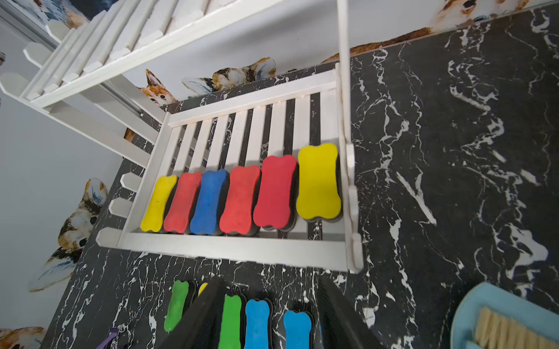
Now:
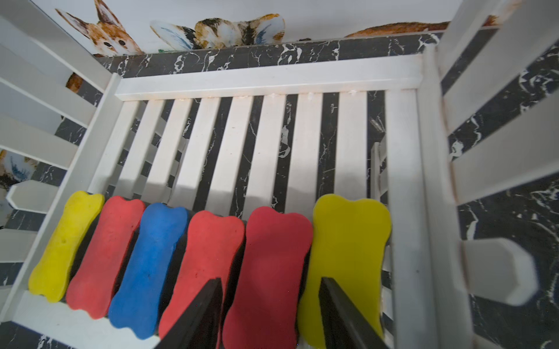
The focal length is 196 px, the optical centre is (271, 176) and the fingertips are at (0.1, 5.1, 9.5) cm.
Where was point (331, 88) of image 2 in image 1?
[289, 96]
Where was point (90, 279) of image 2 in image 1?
[175, 215]
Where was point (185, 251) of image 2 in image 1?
[229, 186]
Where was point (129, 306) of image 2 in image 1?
[201, 220]
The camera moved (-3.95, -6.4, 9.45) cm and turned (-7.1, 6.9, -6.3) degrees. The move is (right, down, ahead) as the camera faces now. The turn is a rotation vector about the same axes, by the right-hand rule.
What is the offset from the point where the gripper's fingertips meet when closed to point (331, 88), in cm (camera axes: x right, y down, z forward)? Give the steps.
In image 1: (289, 96)
Lens distortion: small
Without the rotation = (289, 96) rotated by (7.1, -6.9, 6.3) degrees = (276, 68)
Parallax in x = 276 - 331 = -55 px
Pixels from centre = 276 - 271 = 5 px
Depth = (focal length · move right - pixels from centre · move ahead) / parallax = (196 · (-3.95) - 5 · 9.45) / (-55) = (-774.2 - 47.25) / (-55) = -821.45 / (-55) = 14.9 cm
Right of the camera ≈ 4.6 cm
Down from the camera ≈ -6.3 cm
Offset = (right, down, depth) - fingertips = (4.6, -6.3, 14.9) - (0.1, 5.1, 9.5) = (4.5, -11.4, 5.4) cm
Would closing now pinch that exact spot? no
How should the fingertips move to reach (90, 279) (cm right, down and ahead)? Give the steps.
In image 1: (175, 215)
Lens distortion: small
Without the rotation = (175, 215) rotated by (7.1, -6.9, 6.3) degrees = (143, 179)
Parallax in y = 179 - 279 = -100 px
Pixels from centre = 179 - 176 = 3 px
Depth = (focal length · move down - pixels from centre · move ahead) / parallax = (196 · (-6.4) - 3 · 9.45) / (-100) = (-1254.4 - 28.35) / (-100) = -1282.75 / (-100) = 12.8 cm
Right of the camera ≈ -11.8 cm
Down from the camera ≈ 6.3 cm
Offset = (right, down, depth) - fingertips = (-11.8, 6.3, 12.8) - (0.1, 5.1, 9.5) = (-11.9, 1.2, 3.3) cm
Would closing now pinch that exact spot? no
